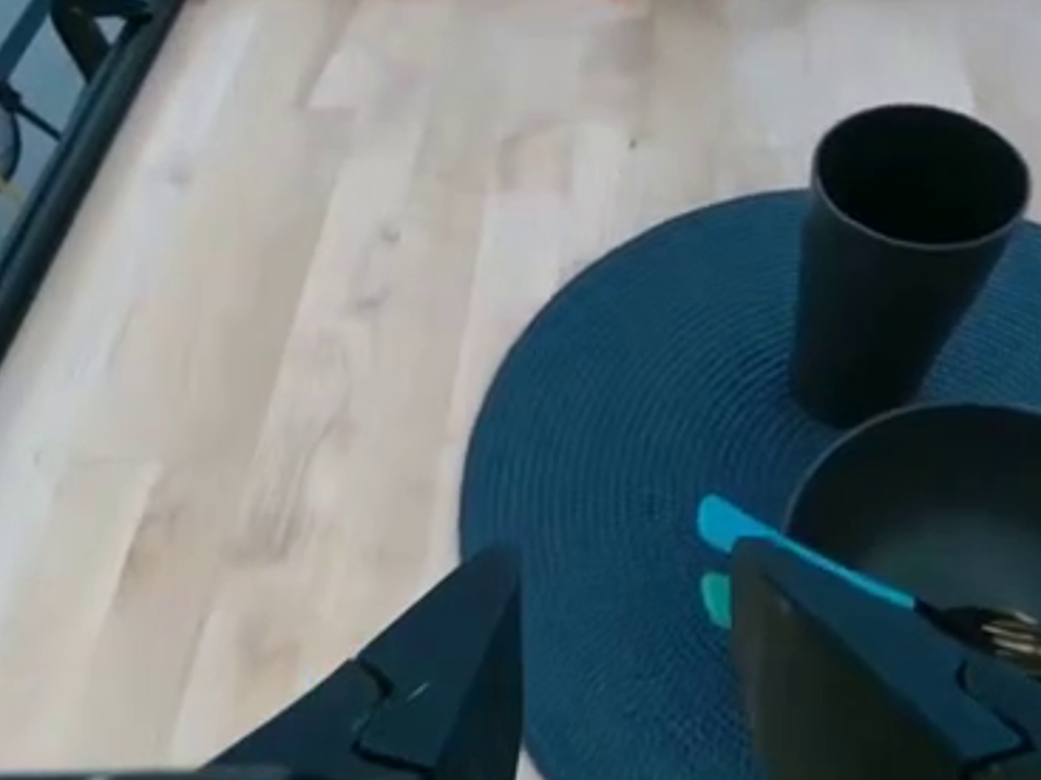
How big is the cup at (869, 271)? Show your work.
True span ≈ 13.8 cm
Opposite edges: (799, 401), (955, 115)
Span in pixels = √((955 − 799)² + (401 − 115)²) = 326 px
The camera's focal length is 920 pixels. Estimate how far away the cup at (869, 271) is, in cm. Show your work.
Distance = focal length × true span ÷ span in pixels = 920 × 13.8 ÷ 326 = 38.9 cm
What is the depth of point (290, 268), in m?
0.519
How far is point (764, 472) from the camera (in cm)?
42.0
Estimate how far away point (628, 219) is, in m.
0.516
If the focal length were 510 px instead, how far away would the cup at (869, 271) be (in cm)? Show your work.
Distance = focal length × true span ÷ span in pixels = 510 × 13.8 ÷ 326 = 21.6 cm
